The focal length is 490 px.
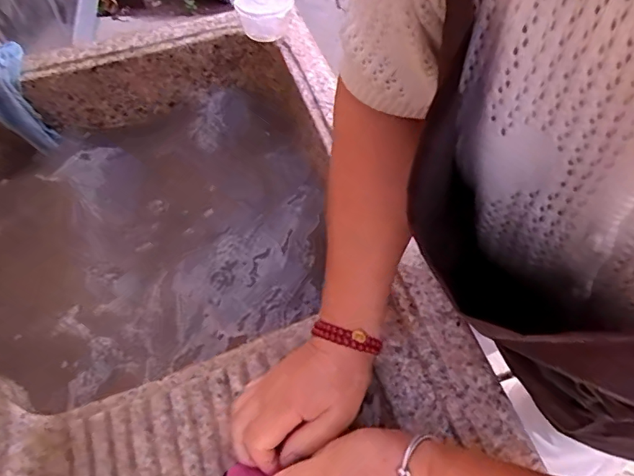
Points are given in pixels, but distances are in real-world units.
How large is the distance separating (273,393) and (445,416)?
0.142m

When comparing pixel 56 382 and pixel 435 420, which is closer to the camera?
pixel 435 420

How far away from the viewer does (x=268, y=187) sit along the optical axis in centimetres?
65.3

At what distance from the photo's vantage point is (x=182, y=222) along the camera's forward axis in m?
0.660

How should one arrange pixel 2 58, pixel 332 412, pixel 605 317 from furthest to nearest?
pixel 2 58
pixel 332 412
pixel 605 317

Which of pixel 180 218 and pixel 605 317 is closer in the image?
pixel 605 317

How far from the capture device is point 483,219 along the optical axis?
0.888 feet

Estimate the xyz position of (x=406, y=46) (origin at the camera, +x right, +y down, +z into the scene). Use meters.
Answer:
(0.052, -0.113, 0.286)

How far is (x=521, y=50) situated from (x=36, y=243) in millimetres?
627

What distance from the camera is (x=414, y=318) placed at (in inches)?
17.73

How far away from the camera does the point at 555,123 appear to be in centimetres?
20.5

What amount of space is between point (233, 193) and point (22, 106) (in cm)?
30.9

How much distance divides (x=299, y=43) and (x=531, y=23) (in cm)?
50.8

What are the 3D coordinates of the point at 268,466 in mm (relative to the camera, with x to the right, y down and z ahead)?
(-38, 176, 387)

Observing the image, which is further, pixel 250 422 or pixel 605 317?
pixel 250 422

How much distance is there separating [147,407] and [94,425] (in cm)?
5.3

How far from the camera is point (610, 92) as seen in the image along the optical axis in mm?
178

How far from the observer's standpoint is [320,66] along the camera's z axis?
2.047 feet

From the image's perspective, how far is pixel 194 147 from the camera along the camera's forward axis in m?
0.707

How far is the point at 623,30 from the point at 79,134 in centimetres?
69.9

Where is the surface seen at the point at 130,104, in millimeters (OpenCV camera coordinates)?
(-275, -197, 705)

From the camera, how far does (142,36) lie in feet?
2.120

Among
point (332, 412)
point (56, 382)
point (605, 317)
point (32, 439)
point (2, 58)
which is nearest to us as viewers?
point (605, 317)
